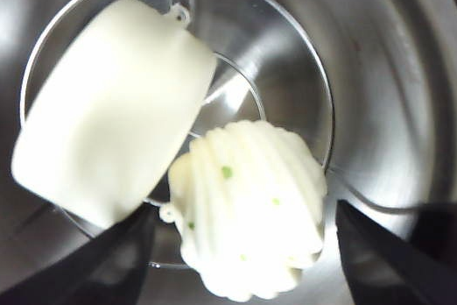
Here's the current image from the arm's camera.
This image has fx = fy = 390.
Which sits closer to the frame's right border: the swirled bun at (251, 209) or the smooth cream bun at (110, 134)?
Answer:
The swirled bun.
Is the swirled bun at (251, 209)'s pixel column index in the image higher than the smooth cream bun at (110, 134)'s?
Answer:
Yes.
